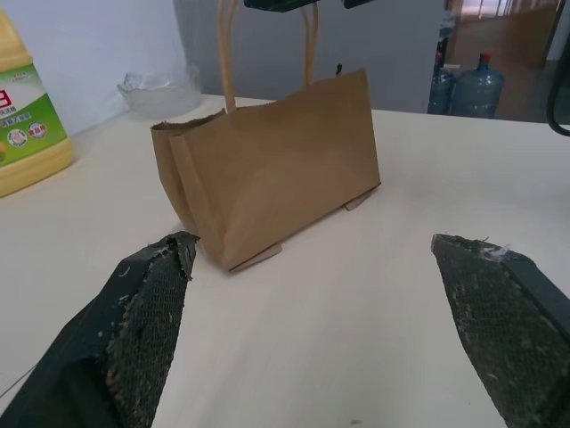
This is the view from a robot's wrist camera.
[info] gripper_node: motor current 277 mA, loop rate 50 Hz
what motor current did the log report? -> the log reported a motor current of 277 mA.
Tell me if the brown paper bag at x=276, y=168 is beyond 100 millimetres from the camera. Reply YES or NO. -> YES.
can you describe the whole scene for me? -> a brown paper bag with tan handles is tilted above or on a white table, with dark gripper fingers in the lower corners. a yellow bottle and a clear plastic item sit on the left side of the table. in the background there's a grey partition and some blue water jugs.
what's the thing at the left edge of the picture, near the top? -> it's a yellow plastic bottle with a green and white label.
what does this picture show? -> it shows a brown paper bag with tan handles at a white table, seen from between two dark gripper fingers.
